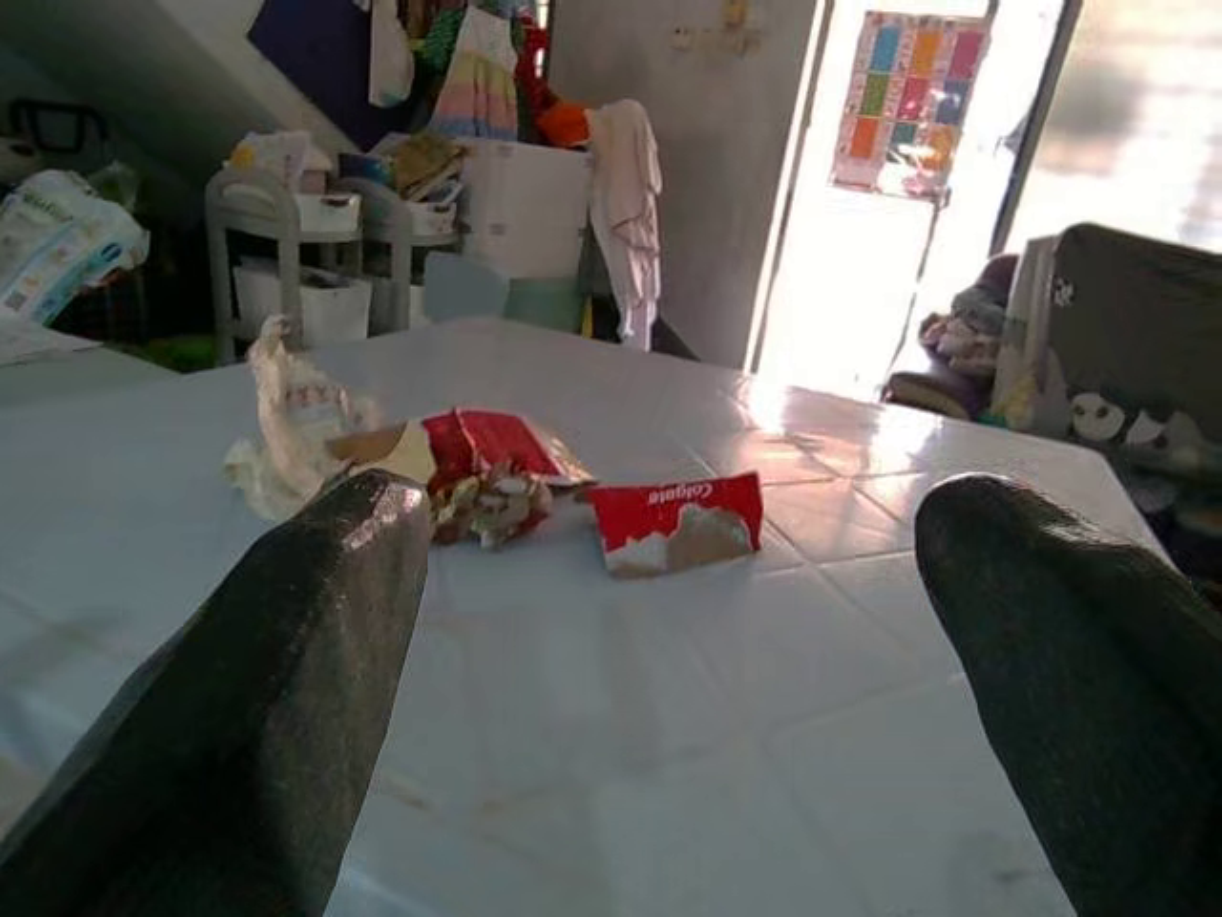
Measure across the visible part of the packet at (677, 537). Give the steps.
True span ≈ 5.0 cm
Edge pixels: (673, 484), (681, 570)
Span in pixels = √((681 − 673)² + (570 − 484)²) = 86 px
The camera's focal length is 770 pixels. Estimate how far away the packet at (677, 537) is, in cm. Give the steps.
Depth = focal length × true span ÷ span in pixels = 770 × 5.0 ÷ 86 = 44.8 cm
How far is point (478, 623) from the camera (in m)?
0.364
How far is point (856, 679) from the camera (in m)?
0.367
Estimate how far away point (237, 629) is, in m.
0.064
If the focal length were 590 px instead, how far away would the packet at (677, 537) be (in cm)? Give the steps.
Depth = focal length × true span ÷ span in pixels = 590 × 5.0 ÷ 86 = 34.3 cm
